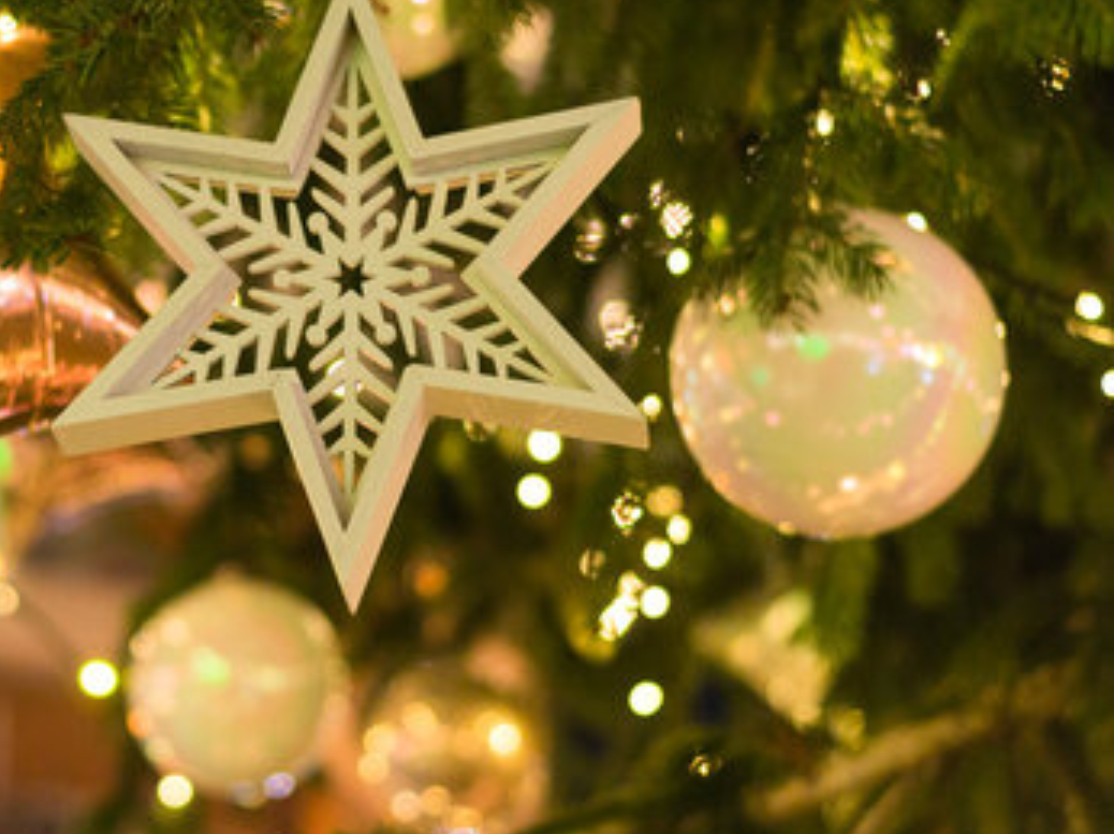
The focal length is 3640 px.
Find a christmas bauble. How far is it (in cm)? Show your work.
Position in the image: (845, 394)
Endpoints: (693, 452), (1002, 333)
Span in the image = √((1002 - 693)² + (452 - 333)²) = 331 px
Physical span ≈ 20.0 cm
Depth = focal length · physical span / span in the image = 3640 · 20.0 / 331 = 219.9 cm
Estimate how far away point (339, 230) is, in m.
1.959
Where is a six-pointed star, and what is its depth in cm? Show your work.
Position in the image: (352, 281)
Endpoints: (56, 423), (635, 133)
Span in the image = √((635 - 56)² + (423 - 133)²) = 648 px
Physical span ≈ 34.3 cm
Depth = focal length · physical span / span in the image = 3640 · 34.3 / 648 = 192.7 cm
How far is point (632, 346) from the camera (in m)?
2.364
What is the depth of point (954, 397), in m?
2.207
